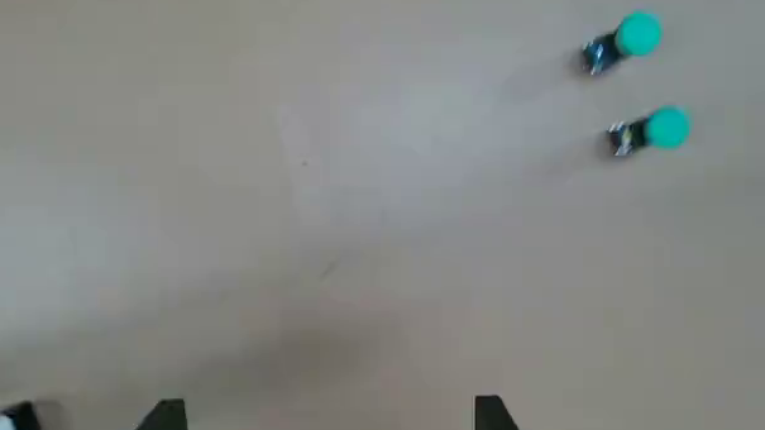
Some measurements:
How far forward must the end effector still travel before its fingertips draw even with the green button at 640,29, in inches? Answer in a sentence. Depth-wise, along the approach, the green button at 640,29 lies in front of the fingers by 11.9 inches.
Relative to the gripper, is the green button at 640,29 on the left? no
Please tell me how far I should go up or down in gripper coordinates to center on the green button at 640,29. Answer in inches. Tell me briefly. The gripper should go 7.8 inches up.
